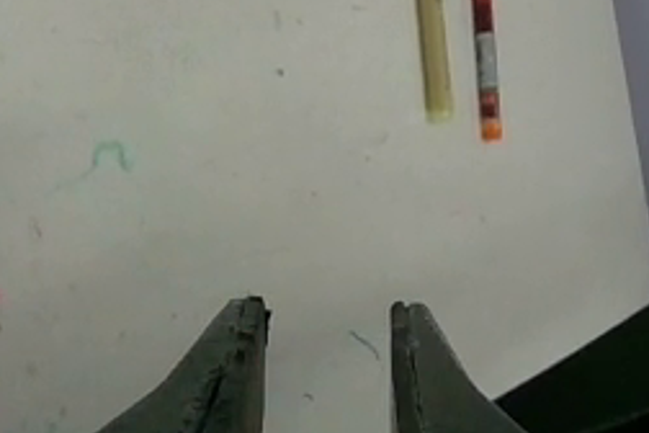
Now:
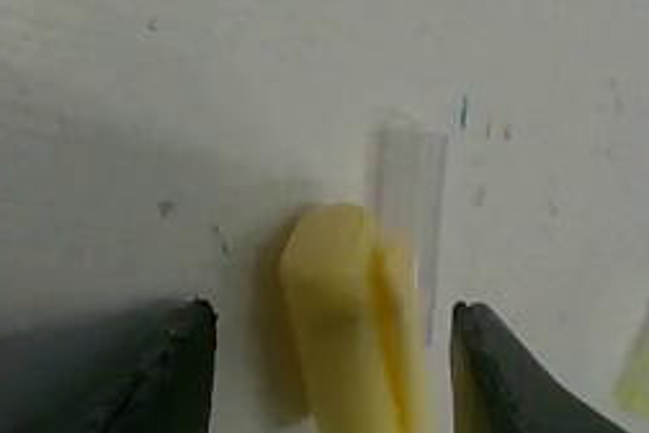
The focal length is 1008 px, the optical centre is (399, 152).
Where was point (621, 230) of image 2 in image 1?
out of view
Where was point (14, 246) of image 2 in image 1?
out of view
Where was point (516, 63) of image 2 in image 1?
out of view
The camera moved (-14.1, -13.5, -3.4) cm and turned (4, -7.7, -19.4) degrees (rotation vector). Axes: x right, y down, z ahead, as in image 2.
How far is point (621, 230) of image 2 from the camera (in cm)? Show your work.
In image 1: out of view, so can't triangulate
Depth ~ 27.5 cm
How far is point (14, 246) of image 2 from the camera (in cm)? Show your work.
In image 1: out of view, so can't triangulate
Depth ~ 12.7 cm
